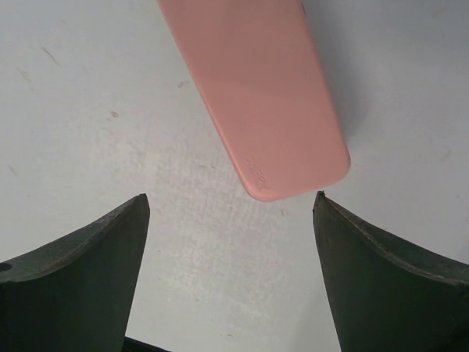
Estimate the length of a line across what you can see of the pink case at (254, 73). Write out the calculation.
Real span ≈ 6.7 cm
Edge pixels: (202, 97), (314, 47)
Apparent span = √((314 - 202)² + (97 - 47)²) = 123 px
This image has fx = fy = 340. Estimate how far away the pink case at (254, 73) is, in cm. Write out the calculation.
Depth = focal length · real span / apparent span = 340 · 6.7 / 123 = 18.5 cm
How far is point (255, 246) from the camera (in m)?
0.28
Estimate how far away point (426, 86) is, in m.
0.20
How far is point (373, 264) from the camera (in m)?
0.09
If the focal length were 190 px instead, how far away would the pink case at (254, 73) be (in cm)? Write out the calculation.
Depth = focal length · real span / apparent span = 190 · 6.7 / 123 = 10.3 cm
